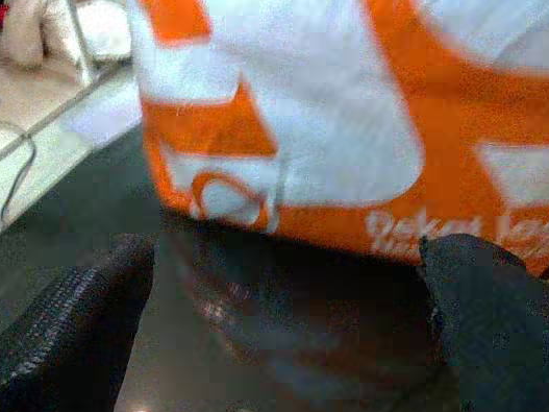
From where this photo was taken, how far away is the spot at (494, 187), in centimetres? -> 19.5 cm, roughly.
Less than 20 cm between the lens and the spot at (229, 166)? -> No.
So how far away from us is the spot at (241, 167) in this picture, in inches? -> Looks like 9.4 in.
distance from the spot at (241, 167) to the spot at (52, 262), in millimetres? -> It's about 148 mm.
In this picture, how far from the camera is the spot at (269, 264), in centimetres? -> Depth: 28.1 cm.
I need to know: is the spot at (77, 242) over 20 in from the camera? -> No.
